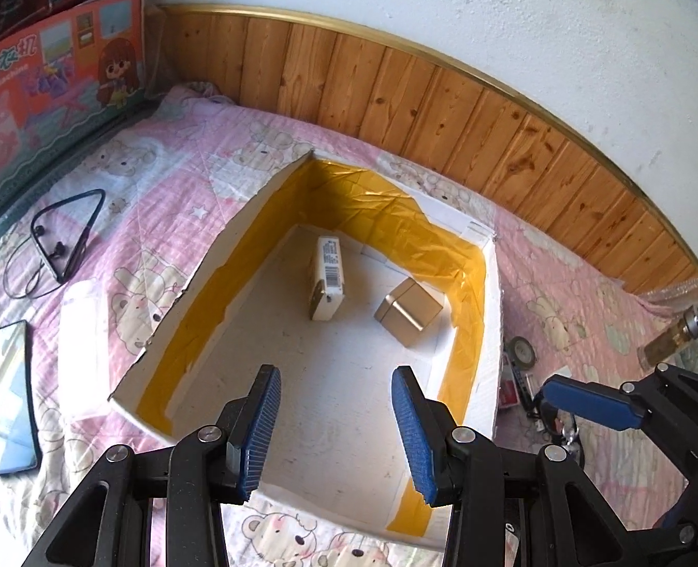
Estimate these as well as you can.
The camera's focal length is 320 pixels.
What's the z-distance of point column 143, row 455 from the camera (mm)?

About 65 mm.

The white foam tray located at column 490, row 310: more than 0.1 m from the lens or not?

Yes.

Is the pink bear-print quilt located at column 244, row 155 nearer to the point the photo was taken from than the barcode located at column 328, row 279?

No.

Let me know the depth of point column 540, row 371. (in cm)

About 37.8 cm.

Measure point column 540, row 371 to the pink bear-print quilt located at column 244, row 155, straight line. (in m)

About 0.562 m.

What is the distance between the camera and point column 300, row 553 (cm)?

About 19.4 cm.

